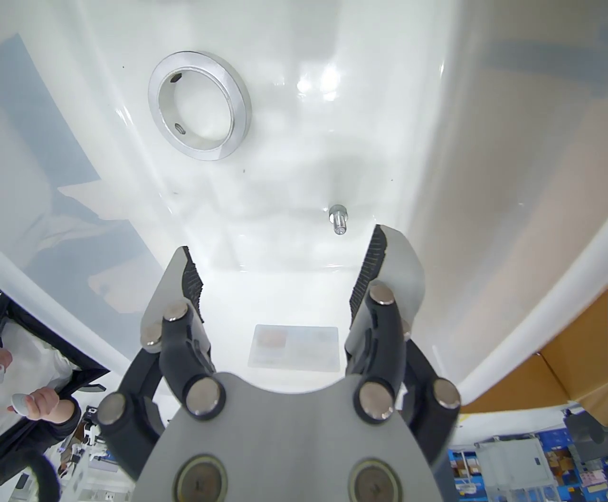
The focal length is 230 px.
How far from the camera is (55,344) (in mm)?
738

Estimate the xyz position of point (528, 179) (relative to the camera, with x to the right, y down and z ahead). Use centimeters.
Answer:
(7.8, -2.1, 6.8)

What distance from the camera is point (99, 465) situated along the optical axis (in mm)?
3811

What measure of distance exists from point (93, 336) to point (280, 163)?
135 millimetres

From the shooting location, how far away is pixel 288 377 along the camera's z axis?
0.142m

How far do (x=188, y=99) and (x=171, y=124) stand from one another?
1.7cm

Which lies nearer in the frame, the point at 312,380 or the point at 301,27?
the point at 301,27

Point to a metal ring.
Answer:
[237, 101]

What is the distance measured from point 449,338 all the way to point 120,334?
0.186 m

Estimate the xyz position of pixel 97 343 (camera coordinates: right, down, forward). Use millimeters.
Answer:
(-97, 50, 112)

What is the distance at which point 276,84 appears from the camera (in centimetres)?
11.3

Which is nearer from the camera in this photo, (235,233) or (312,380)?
(312,380)

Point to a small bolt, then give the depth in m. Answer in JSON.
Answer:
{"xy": [337, 219], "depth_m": 0.149}

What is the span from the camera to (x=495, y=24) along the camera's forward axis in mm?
74

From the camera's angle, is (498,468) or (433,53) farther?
(498,468)

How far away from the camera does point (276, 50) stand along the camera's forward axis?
10.4 centimetres

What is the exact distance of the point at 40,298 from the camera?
88mm

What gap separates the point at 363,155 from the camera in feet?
0.433

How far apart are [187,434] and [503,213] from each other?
122mm
